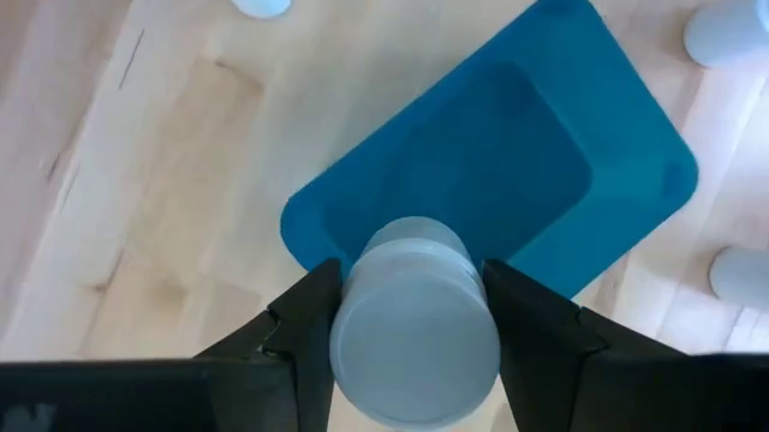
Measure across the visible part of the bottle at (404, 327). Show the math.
Physical span ≈ 3.3 cm
Edges: (330, 351), (486, 302)
Apparent span = √((486 - 330)² + (351 - 302)²) = 164 px
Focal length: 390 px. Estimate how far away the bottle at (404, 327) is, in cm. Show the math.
Distance = focal length · physical span / apparent span = 390 · 3.3 / 164 = 7.8 cm
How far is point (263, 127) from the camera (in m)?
0.238
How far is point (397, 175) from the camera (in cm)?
24.7
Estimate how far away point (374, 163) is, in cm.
24.5
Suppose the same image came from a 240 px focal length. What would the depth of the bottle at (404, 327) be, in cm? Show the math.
Distance = focal length · physical span / apparent span = 240 · 3.3 / 164 = 4.8 cm
